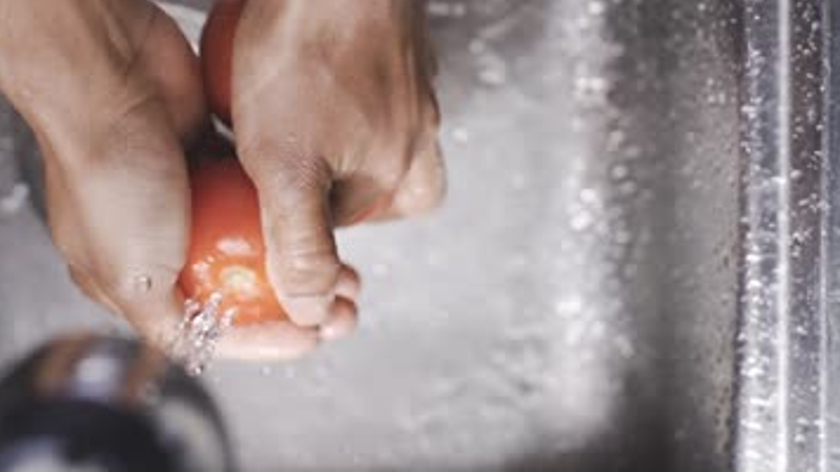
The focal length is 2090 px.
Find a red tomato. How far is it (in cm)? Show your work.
Location: (227, 246)
Endpoints: (211, 161), (244, 324)
Span in the image = sqrt((244 - 211)**2 + (324 - 161)**2) = 166 px
True span ~ 5.7 cm
Depth = focal length * true span / span in the image = 2090 * 5.7 / 166 = 71.8 cm
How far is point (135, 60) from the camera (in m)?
0.72
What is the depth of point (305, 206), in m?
0.69
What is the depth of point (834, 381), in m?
0.68
